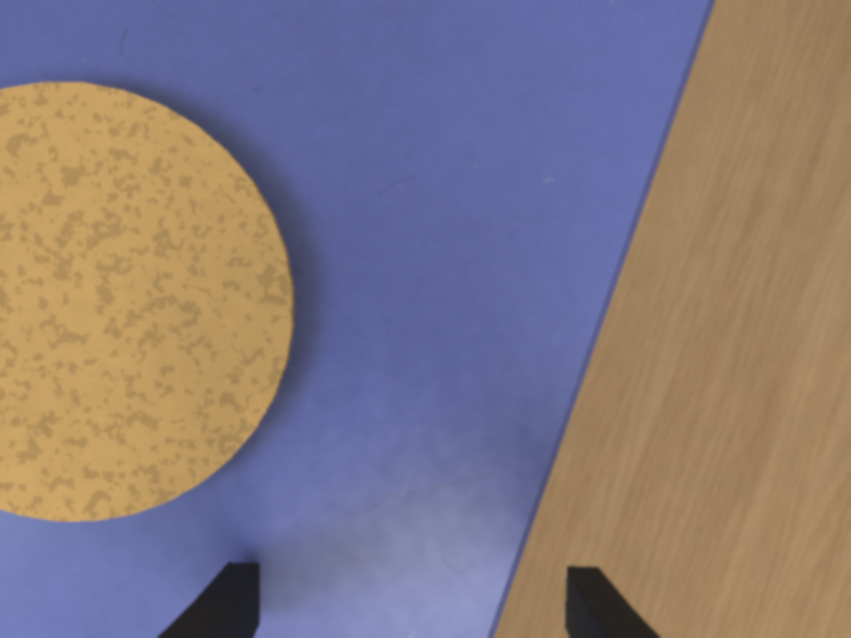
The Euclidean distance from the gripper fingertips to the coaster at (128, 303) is 0.08 metres.
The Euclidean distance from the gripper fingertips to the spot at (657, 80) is 0.12 metres.
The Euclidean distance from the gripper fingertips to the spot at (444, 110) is 0.10 metres.
